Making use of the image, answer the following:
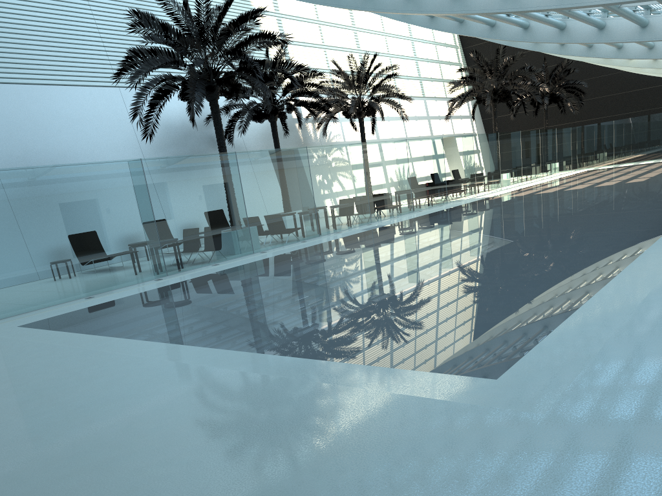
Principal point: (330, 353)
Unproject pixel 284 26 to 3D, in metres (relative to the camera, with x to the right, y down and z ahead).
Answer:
(-2.16, -15.27, 26.32)

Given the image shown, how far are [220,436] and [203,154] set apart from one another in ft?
37.5

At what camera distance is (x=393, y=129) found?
3199 centimetres

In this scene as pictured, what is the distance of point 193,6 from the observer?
22.4 m

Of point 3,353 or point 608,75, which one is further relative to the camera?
point 608,75

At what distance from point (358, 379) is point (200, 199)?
10435 mm

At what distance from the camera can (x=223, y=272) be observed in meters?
12.9

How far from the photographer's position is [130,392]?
5.19 m

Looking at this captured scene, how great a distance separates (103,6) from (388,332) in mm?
19775

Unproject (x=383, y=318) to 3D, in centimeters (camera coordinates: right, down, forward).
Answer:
(63, -40, 669)

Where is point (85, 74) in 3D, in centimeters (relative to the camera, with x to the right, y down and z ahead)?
(-813, -923, 1867)

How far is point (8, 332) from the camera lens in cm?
928

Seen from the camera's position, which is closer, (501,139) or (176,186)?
(176,186)

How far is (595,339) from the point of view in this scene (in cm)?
486

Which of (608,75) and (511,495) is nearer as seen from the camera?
(511,495)

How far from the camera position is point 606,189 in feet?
64.3

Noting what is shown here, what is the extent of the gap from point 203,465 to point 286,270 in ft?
27.6

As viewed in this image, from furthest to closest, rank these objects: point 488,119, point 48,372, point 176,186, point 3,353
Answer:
point 488,119
point 176,186
point 3,353
point 48,372

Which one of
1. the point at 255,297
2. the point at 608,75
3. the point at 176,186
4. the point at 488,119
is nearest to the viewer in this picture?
the point at 255,297

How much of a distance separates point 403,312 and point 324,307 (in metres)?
1.33

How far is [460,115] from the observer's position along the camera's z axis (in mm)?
38393

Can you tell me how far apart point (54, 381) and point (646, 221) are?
11.0 metres

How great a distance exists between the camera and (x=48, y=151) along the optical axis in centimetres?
1743
